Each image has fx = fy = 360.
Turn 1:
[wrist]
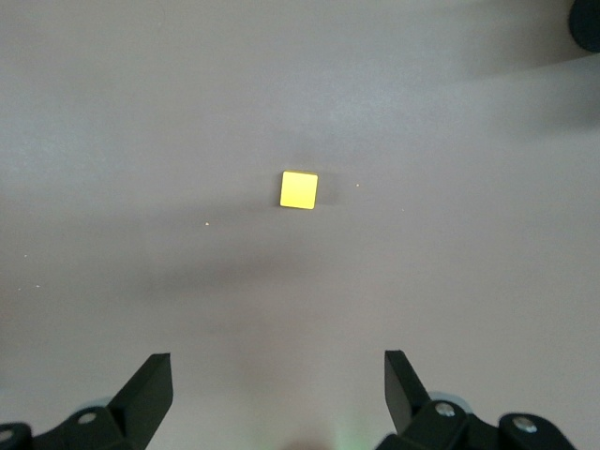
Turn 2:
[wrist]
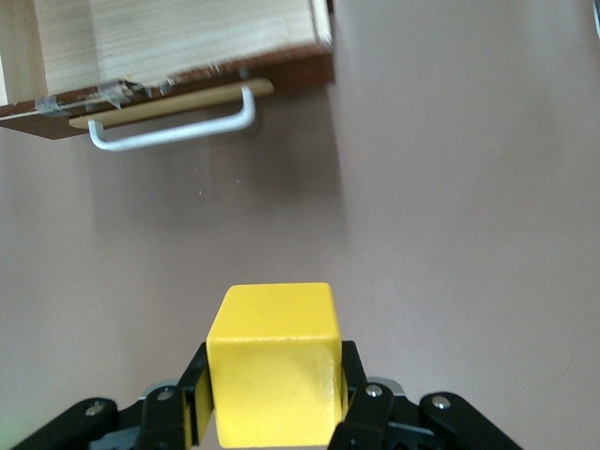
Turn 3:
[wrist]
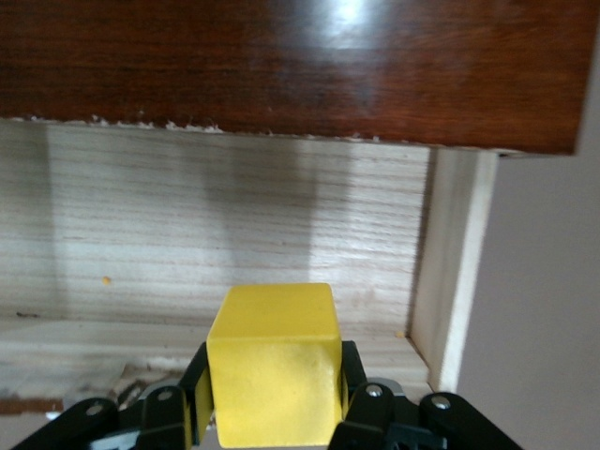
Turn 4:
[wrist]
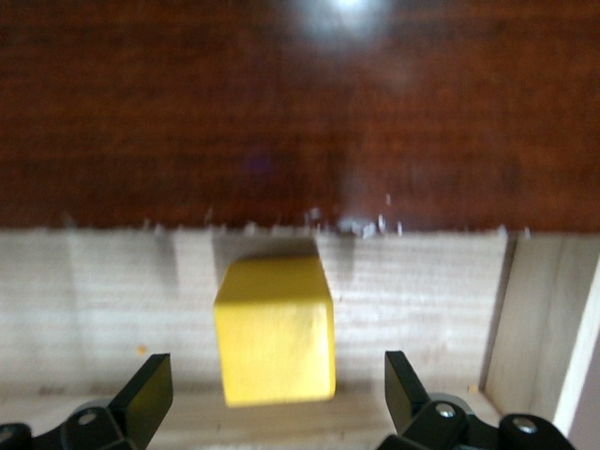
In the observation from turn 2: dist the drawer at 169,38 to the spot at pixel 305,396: 38.2cm
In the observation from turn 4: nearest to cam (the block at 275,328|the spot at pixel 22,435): The spot at pixel 22,435
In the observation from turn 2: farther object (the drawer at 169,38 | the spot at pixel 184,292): The spot at pixel 184,292
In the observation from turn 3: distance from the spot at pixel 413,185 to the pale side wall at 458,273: 6.7cm
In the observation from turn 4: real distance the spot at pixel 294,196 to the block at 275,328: 7.1cm
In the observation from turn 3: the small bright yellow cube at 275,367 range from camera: 13.4cm
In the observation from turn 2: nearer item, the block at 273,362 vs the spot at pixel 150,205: The block at 273,362
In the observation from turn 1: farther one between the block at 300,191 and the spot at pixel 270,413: The spot at pixel 270,413
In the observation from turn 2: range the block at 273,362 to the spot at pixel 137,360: 44.4cm
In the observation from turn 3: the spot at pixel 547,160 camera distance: 32.9cm
